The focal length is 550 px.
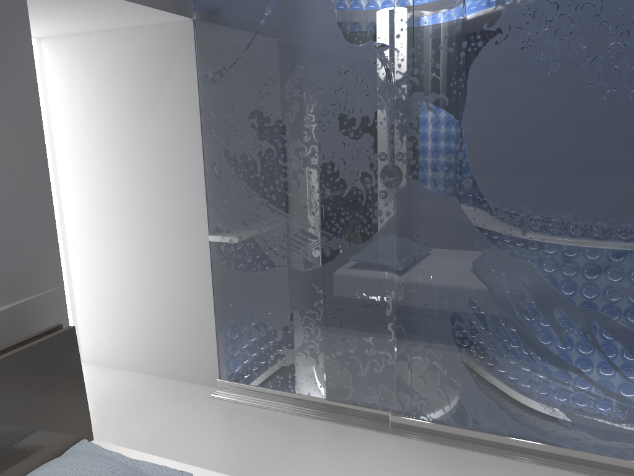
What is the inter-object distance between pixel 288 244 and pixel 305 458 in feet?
3.30

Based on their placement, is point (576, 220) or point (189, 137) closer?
point (576, 220)

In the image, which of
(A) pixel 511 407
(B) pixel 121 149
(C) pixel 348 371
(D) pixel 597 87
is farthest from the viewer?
(B) pixel 121 149

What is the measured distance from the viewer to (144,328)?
130 inches

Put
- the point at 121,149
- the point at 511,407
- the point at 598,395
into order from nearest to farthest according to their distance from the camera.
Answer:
the point at 598,395 < the point at 511,407 < the point at 121,149

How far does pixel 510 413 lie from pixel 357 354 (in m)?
0.74

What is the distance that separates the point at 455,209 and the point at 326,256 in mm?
672

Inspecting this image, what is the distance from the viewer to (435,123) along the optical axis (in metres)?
2.32

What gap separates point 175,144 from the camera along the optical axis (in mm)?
2927

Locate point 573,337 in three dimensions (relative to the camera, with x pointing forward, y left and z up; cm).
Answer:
(227, -106, -41)

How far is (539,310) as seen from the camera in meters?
2.30

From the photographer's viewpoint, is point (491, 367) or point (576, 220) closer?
point (576, 220)

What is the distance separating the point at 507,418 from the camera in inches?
96.6

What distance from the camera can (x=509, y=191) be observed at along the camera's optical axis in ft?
7.40

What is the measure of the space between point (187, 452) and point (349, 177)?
4.86ft

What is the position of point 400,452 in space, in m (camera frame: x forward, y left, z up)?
(2.50, -0.38, -0.98)

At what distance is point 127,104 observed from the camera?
3.00 m

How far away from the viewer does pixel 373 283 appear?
261 centimetres

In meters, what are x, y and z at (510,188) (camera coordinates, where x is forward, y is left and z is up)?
(2.25, -0.79, 0.20)

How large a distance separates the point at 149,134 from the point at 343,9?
1.26 metres

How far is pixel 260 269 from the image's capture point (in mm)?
2847

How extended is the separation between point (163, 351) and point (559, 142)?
95.0 inches

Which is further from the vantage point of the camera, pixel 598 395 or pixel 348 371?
pixel 348 371
